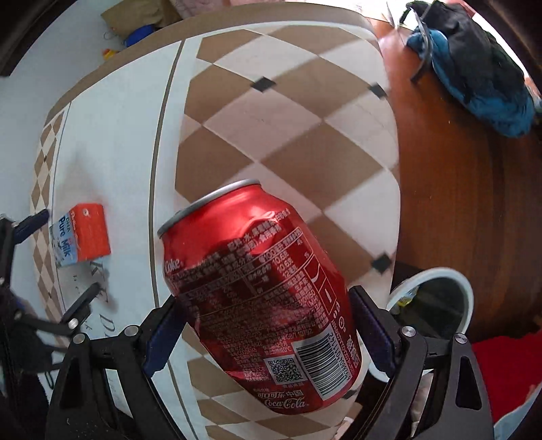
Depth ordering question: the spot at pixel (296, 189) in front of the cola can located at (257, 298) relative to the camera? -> No
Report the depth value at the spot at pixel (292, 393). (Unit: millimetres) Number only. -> 72
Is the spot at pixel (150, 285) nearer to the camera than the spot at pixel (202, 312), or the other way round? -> spot at pixel (202, 312)
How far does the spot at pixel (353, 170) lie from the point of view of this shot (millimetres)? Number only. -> 117
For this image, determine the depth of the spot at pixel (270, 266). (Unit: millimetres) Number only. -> 72
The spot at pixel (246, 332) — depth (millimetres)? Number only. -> 74
